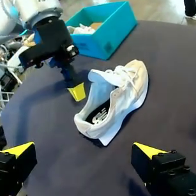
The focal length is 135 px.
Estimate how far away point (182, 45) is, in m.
0.386
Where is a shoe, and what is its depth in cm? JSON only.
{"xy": [117, 100], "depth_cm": 31.8}
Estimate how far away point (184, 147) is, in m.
0.243
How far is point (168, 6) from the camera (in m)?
1.772
